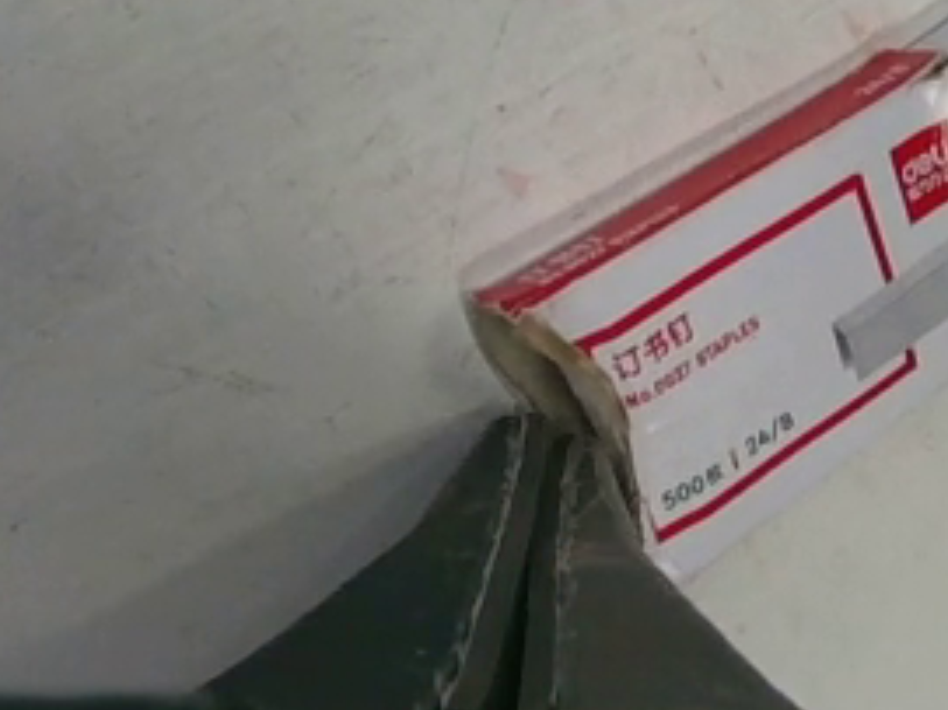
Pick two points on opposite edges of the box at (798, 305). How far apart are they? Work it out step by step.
Actual size ≈ 4.1 cm
Edge pixels: (686, 151), (883, 422)
Size in pixels = sqrt((883 - 686)^2 + (422 - 151)^2) = 335 px
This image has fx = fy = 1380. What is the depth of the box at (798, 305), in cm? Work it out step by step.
Depth = focal length * actual size / size in pixels = 1380 * 4.1 / 335 = 16.9 cm
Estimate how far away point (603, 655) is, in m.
0.085
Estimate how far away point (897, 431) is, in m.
0.186
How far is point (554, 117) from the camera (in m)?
0.149
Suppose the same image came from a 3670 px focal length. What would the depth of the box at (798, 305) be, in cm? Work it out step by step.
Depth = focal length * actual size / size in pixels = 3670 * 4.1 / 335 = 44.9 cm
